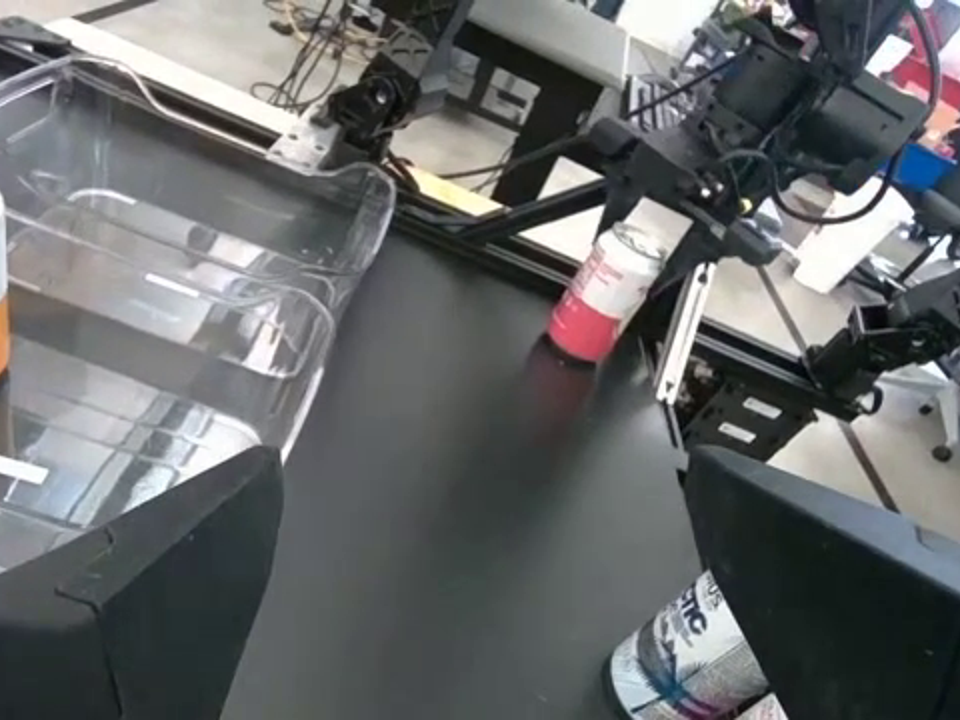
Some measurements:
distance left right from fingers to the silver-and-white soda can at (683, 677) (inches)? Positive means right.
4.8
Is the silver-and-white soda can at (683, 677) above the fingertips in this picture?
no
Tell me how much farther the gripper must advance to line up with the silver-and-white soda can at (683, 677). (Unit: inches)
6.3
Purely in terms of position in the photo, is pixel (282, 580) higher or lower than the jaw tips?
lower
